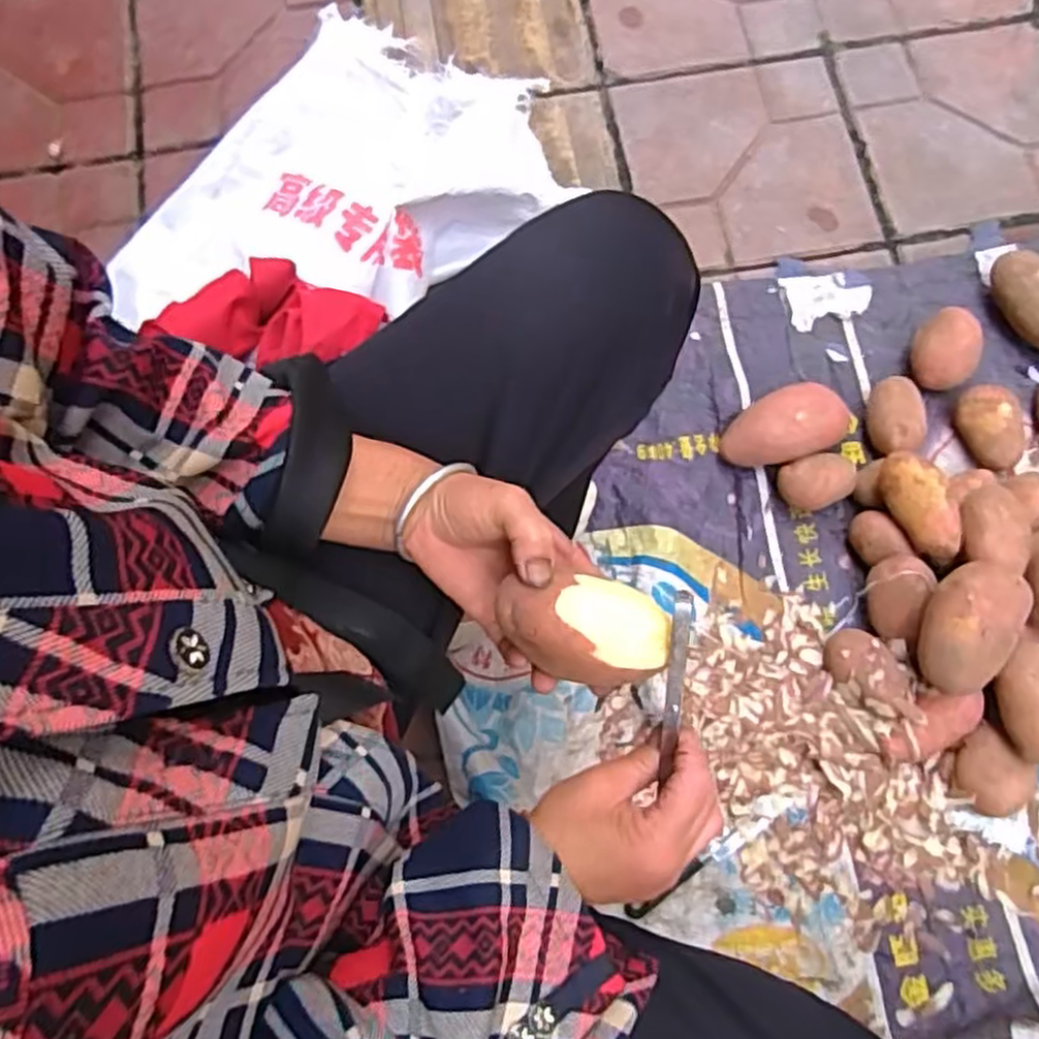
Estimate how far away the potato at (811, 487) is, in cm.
84.1
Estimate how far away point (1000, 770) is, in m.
0.727
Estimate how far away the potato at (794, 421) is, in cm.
85.1
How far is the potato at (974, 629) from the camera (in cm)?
73.7
